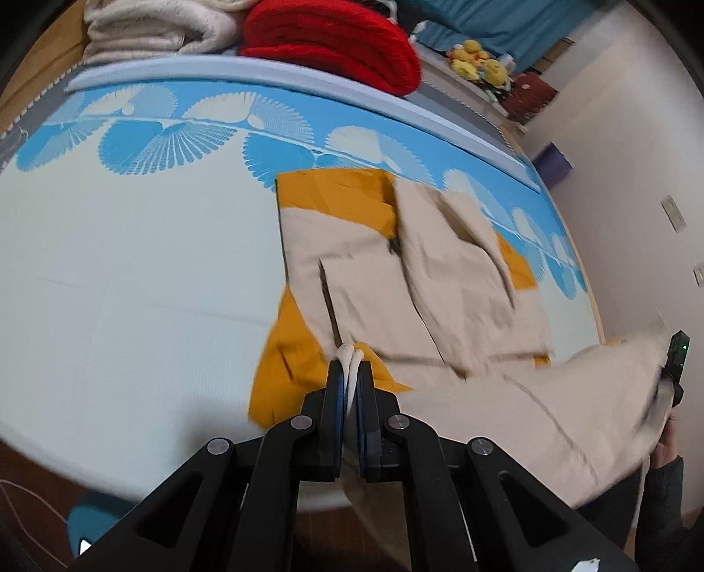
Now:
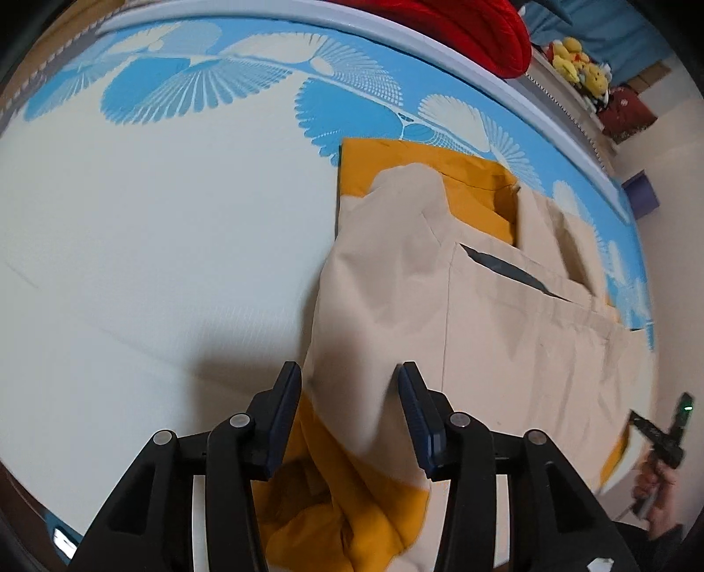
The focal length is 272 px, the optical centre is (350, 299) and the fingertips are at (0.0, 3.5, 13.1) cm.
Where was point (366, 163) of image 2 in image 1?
[293, 188]
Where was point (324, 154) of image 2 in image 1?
[267, 186]
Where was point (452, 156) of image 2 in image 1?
[348, 173]
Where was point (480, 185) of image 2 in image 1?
[371, 187]
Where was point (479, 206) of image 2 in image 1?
[370, 201]
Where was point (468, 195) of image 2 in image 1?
[362, 195]
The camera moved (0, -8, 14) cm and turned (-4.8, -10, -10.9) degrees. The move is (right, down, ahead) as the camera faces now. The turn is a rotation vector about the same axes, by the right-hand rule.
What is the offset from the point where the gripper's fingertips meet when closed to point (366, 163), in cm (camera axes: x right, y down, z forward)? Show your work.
Same point in image 1: (293, 188)
Lens distortion: small
With the camera's turn undone = (293, 188) rotated by (4.8, 10, 10.9) degrees = (364, 158)
Shift in y = 158 - 163 = -5 px, too small to triangulate
Depth by eye: about 22.6 cm
Right of the camera: about 1.5 cm
Down from the camera: about -12.4 cm
Offset = (right, down, depth) - fingertips = (1.5, -12.4, 22.6) - (0.0, 3.5, 13.1) = (1.5, -15.9, 9.5) cm
Between the fingers? no
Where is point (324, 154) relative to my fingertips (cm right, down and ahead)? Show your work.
Same point in image 1: (267, 186)
Lens distortion: too large to triangulate
Depth by eye: about 23.1 cm
Right of the camera: about -2.5 cm
Down from the camera: about -13.8 cm
Offset = (right, down, depth) - fingertips = (-2.5, -13.8, 23.1) - (0.0, 3.5, 13.1) = (-2.5, -17.3, 10.0) cm
Between the fingers? no
